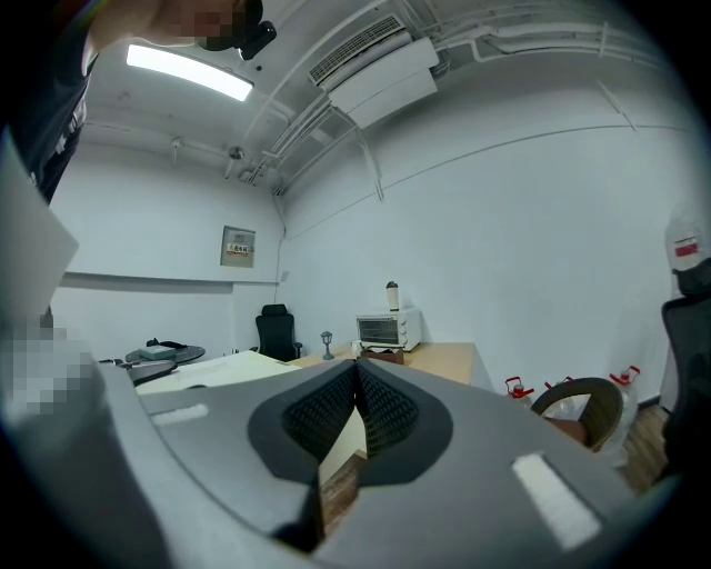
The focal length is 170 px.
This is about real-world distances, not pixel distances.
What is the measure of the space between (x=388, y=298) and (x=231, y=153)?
2345 mm

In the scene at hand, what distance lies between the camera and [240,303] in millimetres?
2029

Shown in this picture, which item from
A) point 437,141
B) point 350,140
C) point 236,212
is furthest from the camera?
point 236,212

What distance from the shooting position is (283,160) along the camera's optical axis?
6.492 feet

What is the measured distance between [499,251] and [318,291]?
1828 mm

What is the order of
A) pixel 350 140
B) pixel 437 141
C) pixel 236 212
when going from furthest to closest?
pixel 236 212 → pixel 350 140 → pixel 437 141

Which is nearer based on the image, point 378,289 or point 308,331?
point 378,289

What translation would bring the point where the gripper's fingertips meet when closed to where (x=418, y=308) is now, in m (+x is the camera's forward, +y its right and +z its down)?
(1.146, 0.499, 0.175)

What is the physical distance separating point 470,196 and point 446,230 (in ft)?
1.075

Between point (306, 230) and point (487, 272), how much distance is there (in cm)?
213.9

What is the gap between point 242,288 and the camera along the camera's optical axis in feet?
6.828

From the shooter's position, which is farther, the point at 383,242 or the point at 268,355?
the point at 268,355

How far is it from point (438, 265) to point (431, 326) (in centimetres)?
46.6

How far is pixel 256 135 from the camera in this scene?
1.665 meters

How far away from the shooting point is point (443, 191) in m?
1.160

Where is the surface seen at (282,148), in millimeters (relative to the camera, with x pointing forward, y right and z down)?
(1771, -947, -1713)

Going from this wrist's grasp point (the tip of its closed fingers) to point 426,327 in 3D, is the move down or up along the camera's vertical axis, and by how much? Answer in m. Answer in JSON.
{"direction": "down", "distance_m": 0.319}

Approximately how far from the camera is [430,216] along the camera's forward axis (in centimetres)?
123.0

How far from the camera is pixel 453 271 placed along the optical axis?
111.1cm

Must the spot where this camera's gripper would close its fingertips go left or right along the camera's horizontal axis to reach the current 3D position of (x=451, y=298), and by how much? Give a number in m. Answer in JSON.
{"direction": "right", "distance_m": 0.701}

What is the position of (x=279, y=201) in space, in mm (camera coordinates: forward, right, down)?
(2652, -1328, -1359)

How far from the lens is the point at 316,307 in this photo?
202.9cm

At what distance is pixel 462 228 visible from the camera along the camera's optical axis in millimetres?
1074

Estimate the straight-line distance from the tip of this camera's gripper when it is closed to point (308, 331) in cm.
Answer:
219.8

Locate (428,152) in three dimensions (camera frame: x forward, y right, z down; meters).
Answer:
(1.227, 0.655, -1.133)

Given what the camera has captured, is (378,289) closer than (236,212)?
Yes

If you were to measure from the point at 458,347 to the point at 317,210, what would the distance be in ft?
7.088
